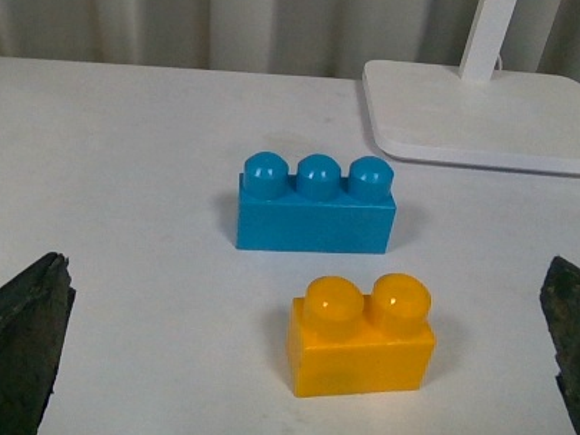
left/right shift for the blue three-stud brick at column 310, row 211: right: 2.9 cm
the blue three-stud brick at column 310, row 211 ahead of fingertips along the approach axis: 21.5 cm
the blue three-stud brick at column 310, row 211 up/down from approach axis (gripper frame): down: 13.2 cm
